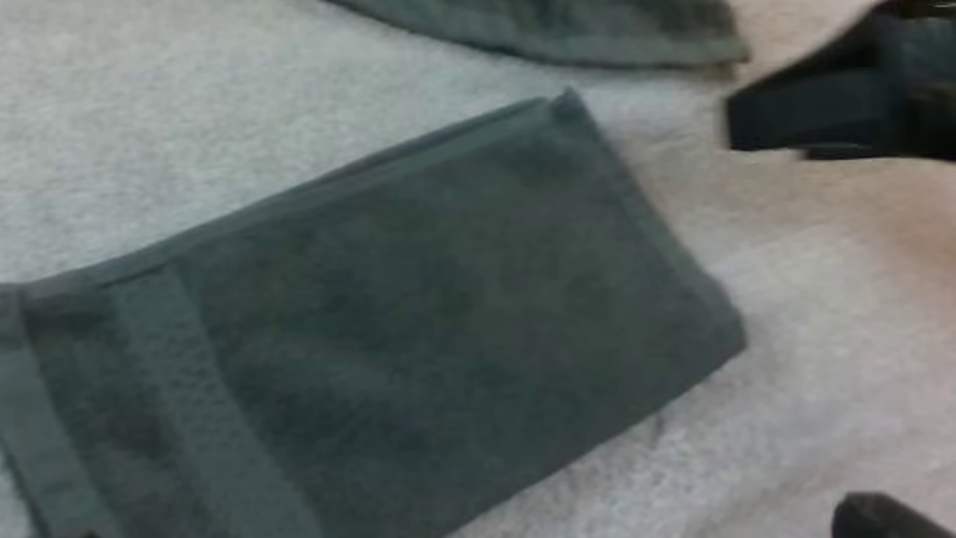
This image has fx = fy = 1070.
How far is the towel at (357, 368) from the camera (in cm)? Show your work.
Actual span ≈ 14.1 cm
Edge pixels: (264, 203), (450, 532)
Span in the image = √((450 − 264)² + (532 − 203)²) = 378 px
Distance = focal length × actual span ÷ span in the image = 1070 × 14.1 ÷ 378 = 39.9 cm
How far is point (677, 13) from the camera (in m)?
0.527
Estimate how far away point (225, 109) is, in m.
0.419
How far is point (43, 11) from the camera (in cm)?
40.4
